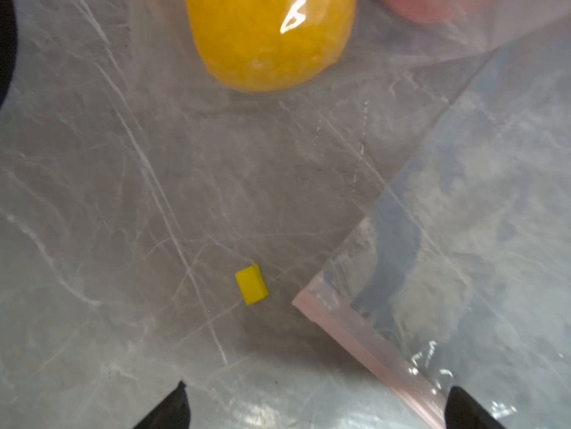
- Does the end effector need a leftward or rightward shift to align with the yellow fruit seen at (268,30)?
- left
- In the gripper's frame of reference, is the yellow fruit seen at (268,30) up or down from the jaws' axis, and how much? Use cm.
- 10.2 centimeters up
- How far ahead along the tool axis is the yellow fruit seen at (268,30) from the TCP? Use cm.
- roughly 4.6 centimeters
